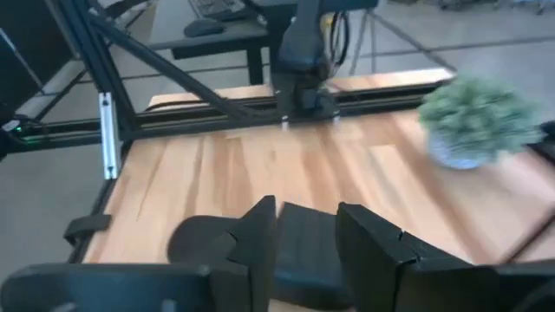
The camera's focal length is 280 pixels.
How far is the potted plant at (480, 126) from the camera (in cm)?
41.4
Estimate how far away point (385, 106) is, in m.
0.60
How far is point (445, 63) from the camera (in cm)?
282.4
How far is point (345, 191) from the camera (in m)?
0.44
